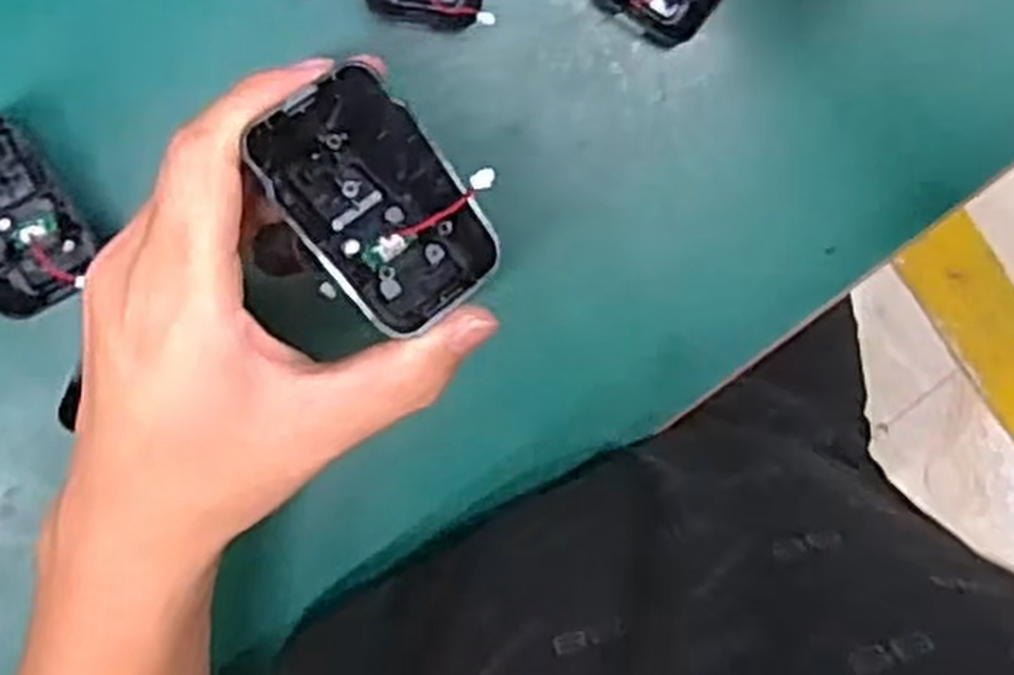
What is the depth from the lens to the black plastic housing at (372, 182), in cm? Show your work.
Edge pixels: (289, 97), (450, 312)
Real span across the line of sight ≈ 7.3 cm
Span in the image = √((450 − 289)² + (312 − 97)²) = 269 px
Focal length ≈ 1070 px
Distance = focal length × real span ÷ span in the image = 1070 × 7.3 ÷ 269 = 29.0 cm
